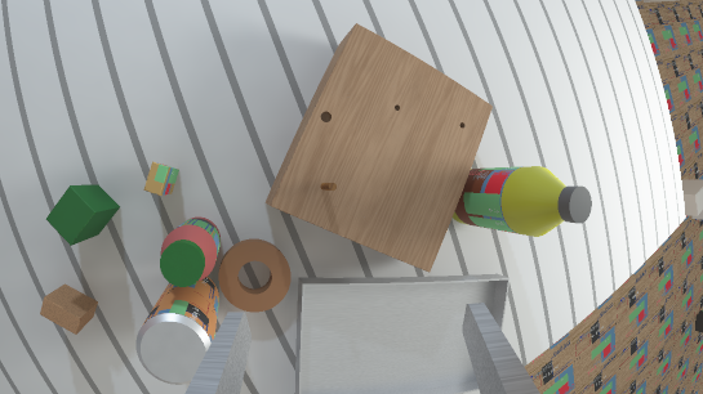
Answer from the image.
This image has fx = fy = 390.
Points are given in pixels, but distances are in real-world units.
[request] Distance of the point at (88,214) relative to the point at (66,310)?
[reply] 9.7 centimeters
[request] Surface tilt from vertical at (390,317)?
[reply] 90°
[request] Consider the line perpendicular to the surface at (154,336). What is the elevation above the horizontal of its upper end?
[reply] 90°
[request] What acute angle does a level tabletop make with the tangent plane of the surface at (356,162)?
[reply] 0°
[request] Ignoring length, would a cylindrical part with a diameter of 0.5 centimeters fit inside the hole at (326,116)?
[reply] yes
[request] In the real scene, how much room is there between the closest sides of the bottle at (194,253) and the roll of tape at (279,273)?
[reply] 0.8 centimeters
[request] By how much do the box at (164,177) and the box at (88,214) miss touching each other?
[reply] 4.2 centimeters
